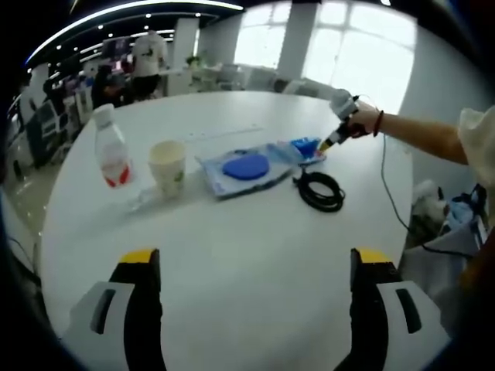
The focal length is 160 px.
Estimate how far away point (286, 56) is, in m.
2.370
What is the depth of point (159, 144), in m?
0.245
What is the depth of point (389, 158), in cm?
67.1
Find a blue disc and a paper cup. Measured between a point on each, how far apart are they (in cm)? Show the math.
Blue disc: at (250, 166), depth ~ 35.1 cm
Paper cup: at (167, 154), depth ~ 24.0 cm
Gap across the image ~ 13.4 cm
Depth gap = 35.1 - 24.0 = 11.1 cm
Total distance = sqrt(gap across the image**2 + depth gap**2) = sqrt(13.4**2 + 11.1**2) = 17.4 cm
